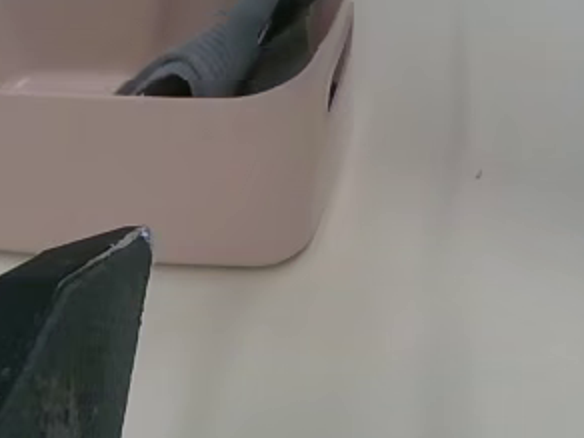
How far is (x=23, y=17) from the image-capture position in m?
0.461

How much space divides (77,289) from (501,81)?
15.52 inches

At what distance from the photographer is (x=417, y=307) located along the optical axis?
0.322 meters

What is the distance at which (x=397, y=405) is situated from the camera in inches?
11.40

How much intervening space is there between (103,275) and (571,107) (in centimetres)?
37.4

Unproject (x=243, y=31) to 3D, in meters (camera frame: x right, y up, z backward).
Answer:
(-0.021, 0.083, -0.347)

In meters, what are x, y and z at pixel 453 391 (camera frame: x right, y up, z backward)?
(0.059, -0.062, -0.290)

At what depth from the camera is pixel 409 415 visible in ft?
0.936

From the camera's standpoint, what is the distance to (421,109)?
1.396 ft

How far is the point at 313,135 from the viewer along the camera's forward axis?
1.061 ft

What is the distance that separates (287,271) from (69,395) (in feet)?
0.898

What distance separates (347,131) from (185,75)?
11.5cm

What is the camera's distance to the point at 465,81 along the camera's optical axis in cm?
44.1

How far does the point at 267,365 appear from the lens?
31.2cm

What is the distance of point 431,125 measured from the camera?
16.27 inches

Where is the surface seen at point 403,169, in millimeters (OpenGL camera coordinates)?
(55, 25, -390)
